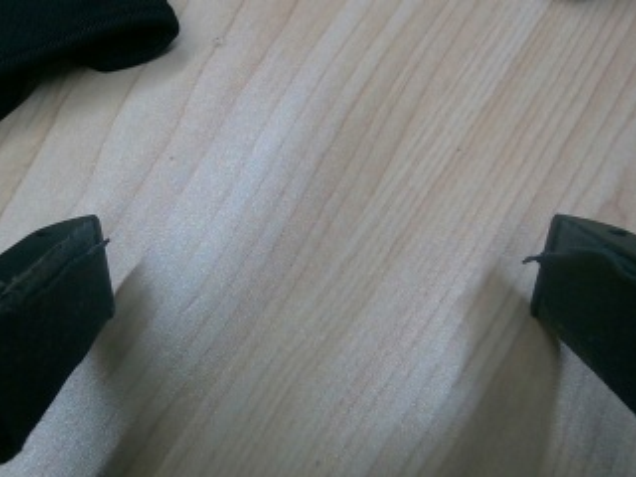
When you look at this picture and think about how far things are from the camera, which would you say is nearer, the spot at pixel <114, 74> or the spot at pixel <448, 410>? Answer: spot at pixel <448, 410>
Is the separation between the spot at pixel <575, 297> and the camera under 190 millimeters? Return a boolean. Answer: True
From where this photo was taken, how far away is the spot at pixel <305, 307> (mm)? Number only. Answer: 95
